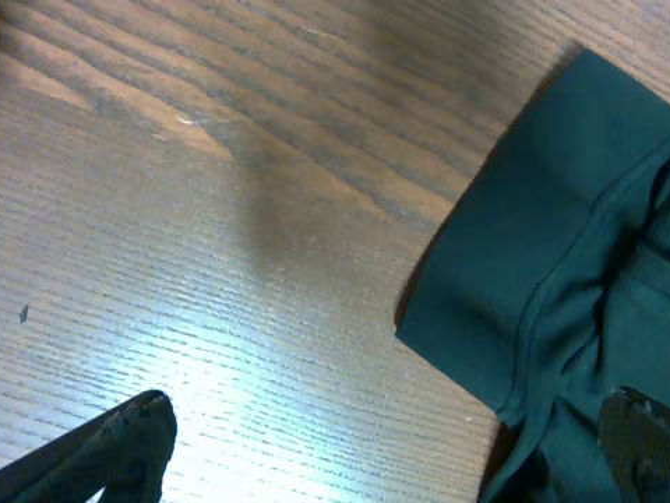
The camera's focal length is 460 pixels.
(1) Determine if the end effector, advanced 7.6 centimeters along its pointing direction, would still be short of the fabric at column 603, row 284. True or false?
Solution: true
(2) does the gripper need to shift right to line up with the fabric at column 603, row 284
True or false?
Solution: true
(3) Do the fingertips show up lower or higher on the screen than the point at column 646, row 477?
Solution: higher
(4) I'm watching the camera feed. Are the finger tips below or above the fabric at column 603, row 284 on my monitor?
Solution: below
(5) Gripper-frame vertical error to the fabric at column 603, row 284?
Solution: down: 5.1 centimeters
